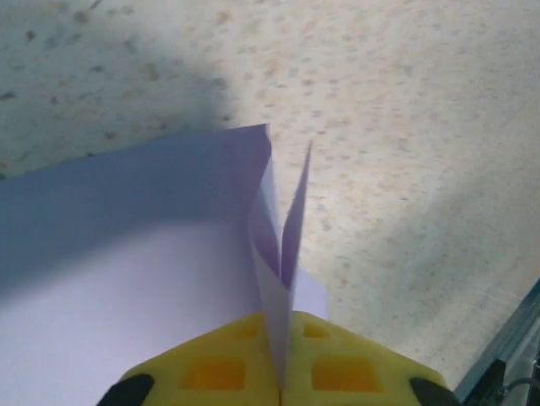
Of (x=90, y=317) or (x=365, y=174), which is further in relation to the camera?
(x=365, y=174)

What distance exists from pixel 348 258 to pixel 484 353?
315 mm

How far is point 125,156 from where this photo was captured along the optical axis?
4.10 inches

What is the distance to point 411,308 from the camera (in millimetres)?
257

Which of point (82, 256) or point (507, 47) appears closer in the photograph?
point (82, 256)

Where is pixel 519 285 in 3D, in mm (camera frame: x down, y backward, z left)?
(94, -450, -285)

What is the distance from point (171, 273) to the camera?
12.0cm

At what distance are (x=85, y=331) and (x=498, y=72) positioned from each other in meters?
0.289

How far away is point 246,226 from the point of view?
0.443ft

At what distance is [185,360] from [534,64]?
0.364 metres

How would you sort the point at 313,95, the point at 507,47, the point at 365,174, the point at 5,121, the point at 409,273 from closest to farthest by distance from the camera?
the point at 5,121 → the point at 313,95 → the point at 365,174 → the point at 409,273 → the point at 507,47

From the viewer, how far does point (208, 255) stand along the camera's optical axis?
0.418ft

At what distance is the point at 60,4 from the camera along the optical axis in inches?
3.41

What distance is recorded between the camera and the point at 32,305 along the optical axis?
0.096 metres

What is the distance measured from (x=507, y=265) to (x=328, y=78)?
34.7 cm

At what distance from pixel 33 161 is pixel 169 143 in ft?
0.113

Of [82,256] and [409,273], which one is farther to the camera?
[409,273]

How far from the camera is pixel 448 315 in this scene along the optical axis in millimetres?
309

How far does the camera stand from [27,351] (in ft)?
0.322

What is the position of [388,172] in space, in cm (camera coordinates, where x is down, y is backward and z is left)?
(-1.5, -19.8, -6.0)

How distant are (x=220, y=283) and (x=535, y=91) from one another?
0.338m

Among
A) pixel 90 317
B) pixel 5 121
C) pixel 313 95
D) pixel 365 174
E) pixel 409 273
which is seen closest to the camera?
pixel 5 121

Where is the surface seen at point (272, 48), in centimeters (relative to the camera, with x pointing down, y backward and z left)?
(-5.1, -12.9, -0.1)
